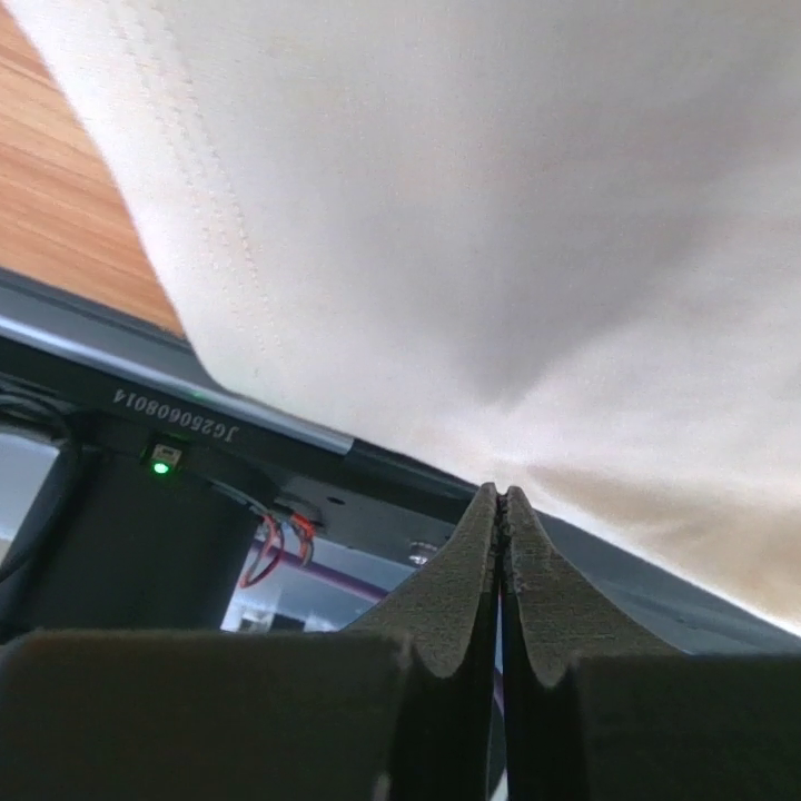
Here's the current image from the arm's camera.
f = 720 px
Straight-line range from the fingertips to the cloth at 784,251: 75 millimeters.
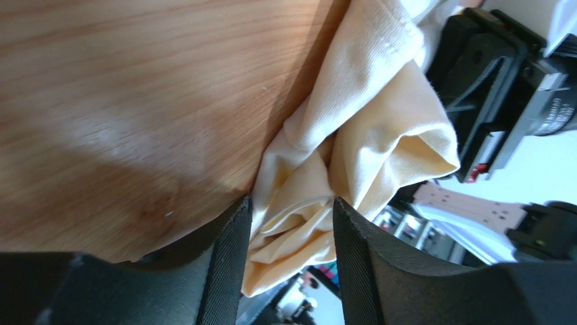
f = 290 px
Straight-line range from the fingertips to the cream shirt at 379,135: 56 millimeters.
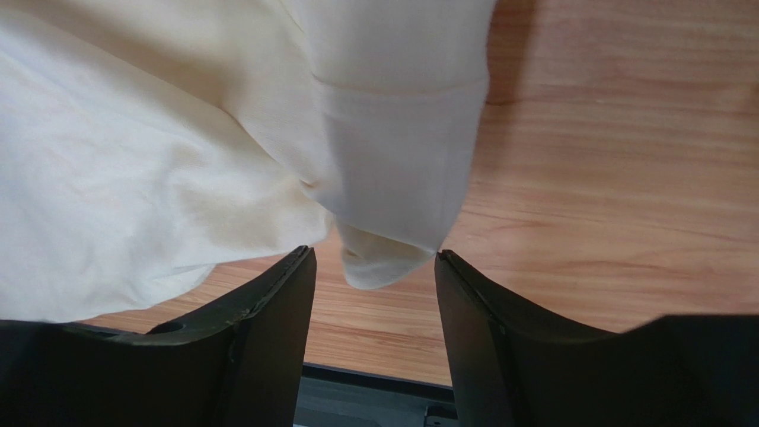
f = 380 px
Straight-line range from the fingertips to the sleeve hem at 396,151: 44 millimeters.
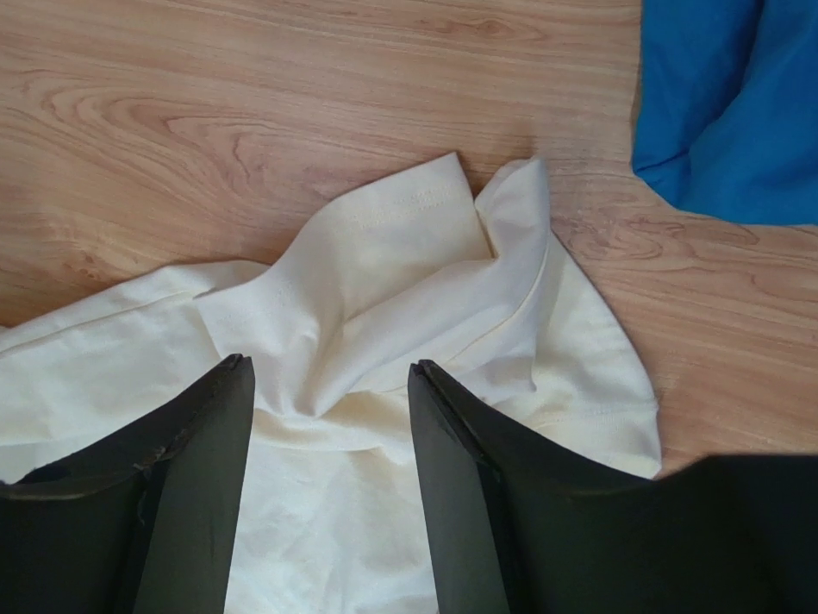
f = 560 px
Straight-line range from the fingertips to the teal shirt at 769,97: 174 millimeters.
